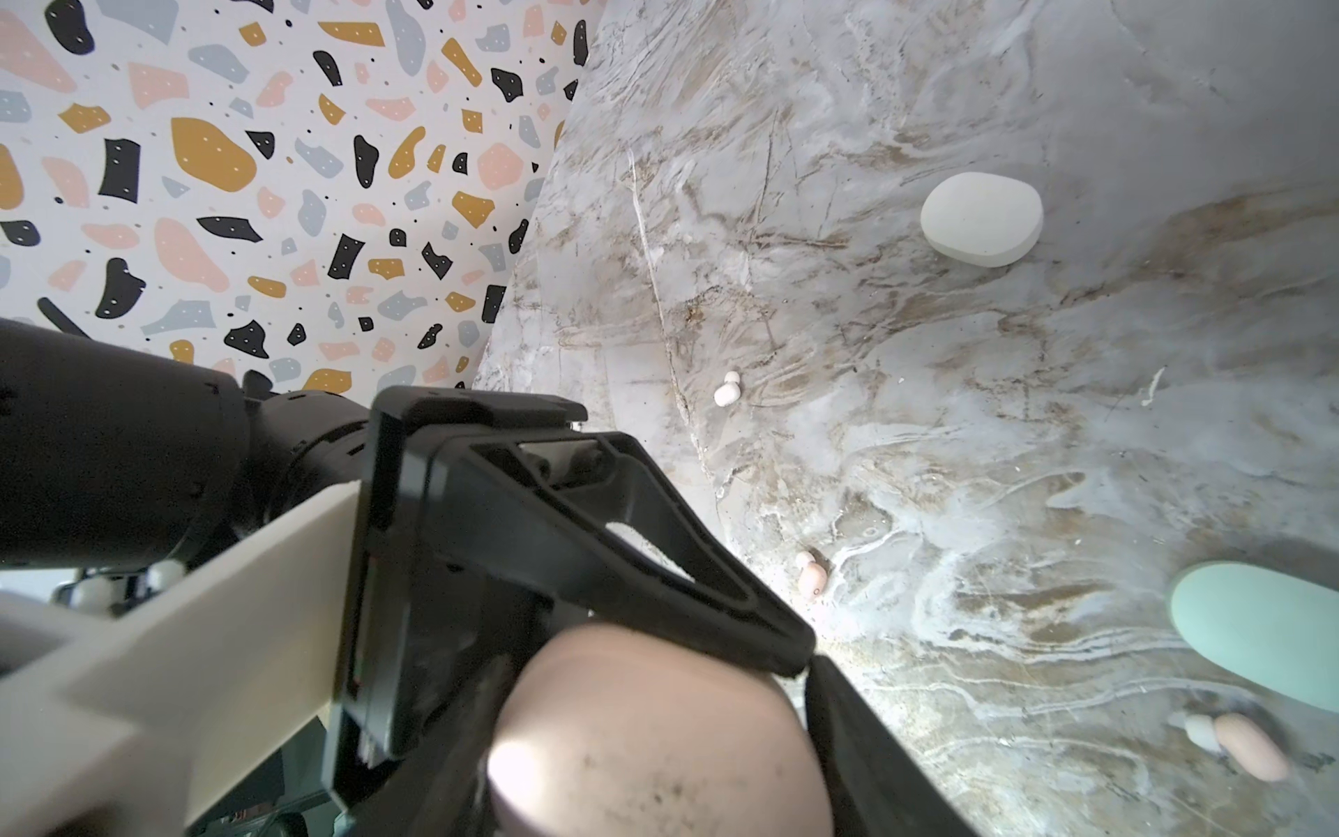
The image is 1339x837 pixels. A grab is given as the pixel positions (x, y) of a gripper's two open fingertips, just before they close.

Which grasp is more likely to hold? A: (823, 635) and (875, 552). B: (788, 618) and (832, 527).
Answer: B

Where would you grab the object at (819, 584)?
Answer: [[805, 617], [821, 534]]

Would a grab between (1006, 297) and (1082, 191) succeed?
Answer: No

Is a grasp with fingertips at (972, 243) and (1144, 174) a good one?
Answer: No

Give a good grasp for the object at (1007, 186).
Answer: [[950, 280], [1016, 174]]

